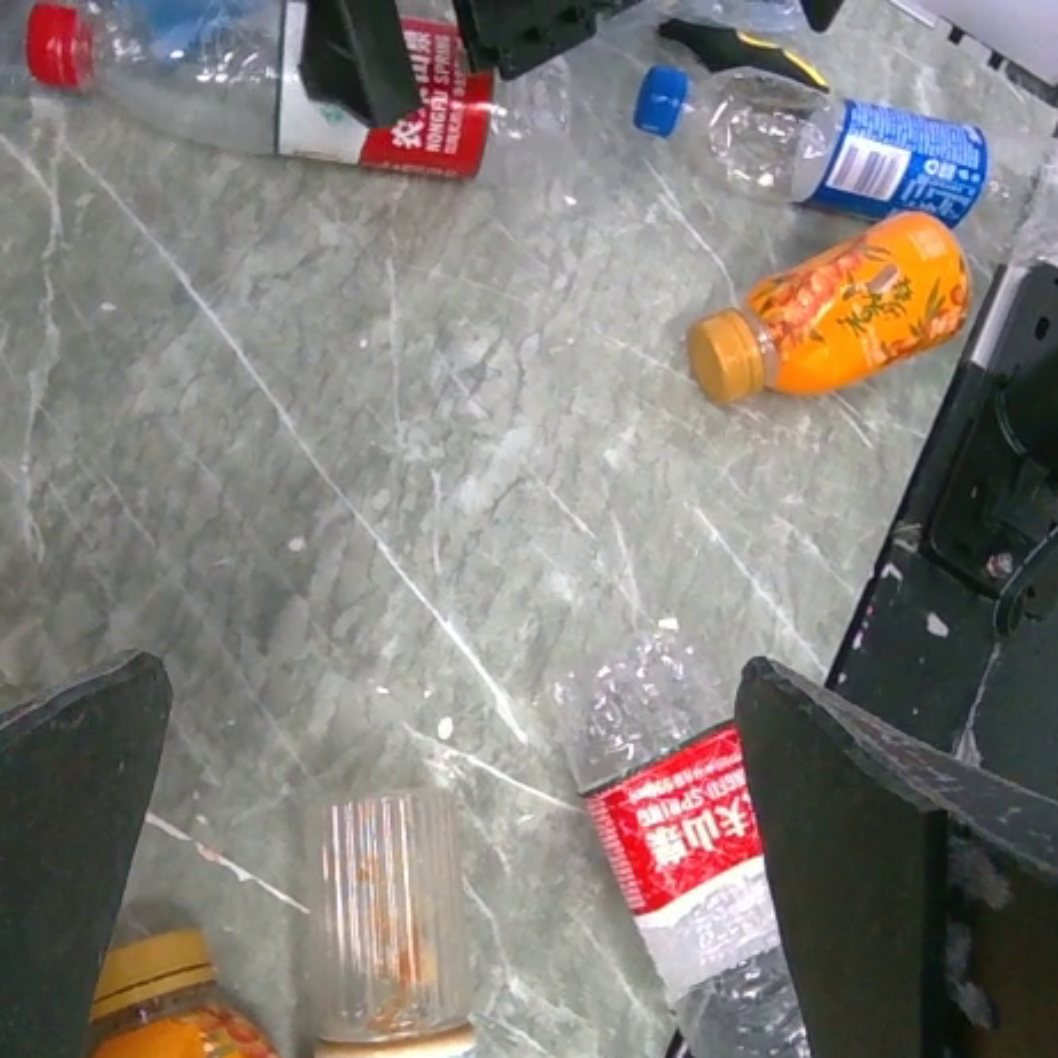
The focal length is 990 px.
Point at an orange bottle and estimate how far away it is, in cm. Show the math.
Position in the image: (866, 304)
Opposite edges: (700, 387), (963, 256)
Apparent size = √((963 − 700)² + (387 − 256)²) = 294 px
Physical size ≈ 12.4 cm
Depth = focal length × physical size / apparent size = 990 × 12.4 / 294 = 41.8 cm
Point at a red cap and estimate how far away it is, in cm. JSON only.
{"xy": [67, 58], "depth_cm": 42.1}
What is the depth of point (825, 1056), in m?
0.11
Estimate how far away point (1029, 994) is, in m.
0.07
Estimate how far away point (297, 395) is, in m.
0.42
